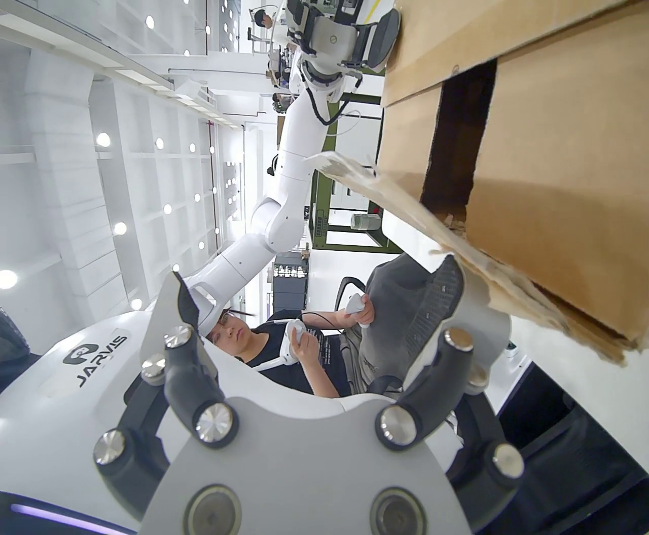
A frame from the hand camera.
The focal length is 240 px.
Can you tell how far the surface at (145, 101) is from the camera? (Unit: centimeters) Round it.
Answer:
470 cm
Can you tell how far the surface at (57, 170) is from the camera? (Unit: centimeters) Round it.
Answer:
347 cm
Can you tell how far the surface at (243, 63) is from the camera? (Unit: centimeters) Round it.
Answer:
490 cm
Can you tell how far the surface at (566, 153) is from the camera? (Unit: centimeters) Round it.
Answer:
9 cm
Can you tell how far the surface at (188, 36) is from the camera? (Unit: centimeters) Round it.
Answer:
522 cm
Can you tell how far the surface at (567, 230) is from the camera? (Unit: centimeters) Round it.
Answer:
9 cm
